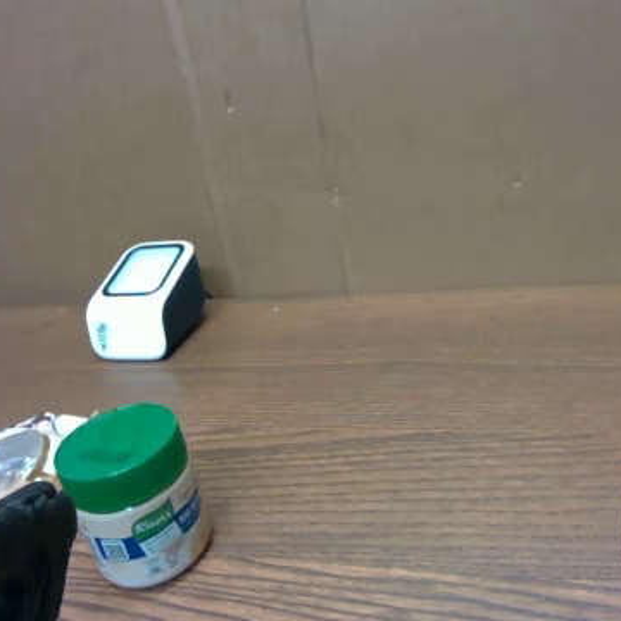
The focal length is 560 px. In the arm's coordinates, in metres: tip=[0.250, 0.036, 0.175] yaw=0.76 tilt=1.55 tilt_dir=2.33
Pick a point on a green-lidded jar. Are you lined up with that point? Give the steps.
Green-lidded jar: at (121, 456)
Where the gripper would land if it went straight down: below the picture
Error right in the picture ≈ -0.141 m
Error up in the picture ≈ 0.160 m
Picture right, in the arm's axes = (cos(yaw), sin(yaw)) = (cos(0.76), sin(0.76)) = (0.725, 0.689)
Picture up, in the arm's axes = (-sin(yaw), cos(yaw)) = (-0.689, 0.725)
Move = error right * picture right + error up * picture up = -0.141 * (0.725, 0.689) + 0.160 * (-0.689, 0.725) = (-0.212, 0.019) m
New position = tip + move = (0.250, 0.036) + (-0.212, 0.019) = (0.038, 0.055) m
Distance to move = sqrt((-0.212)^2 + 0.019^2) = 0.213 m
Lined up (within 0.02 m)? 0.213 >= 0.02, so no
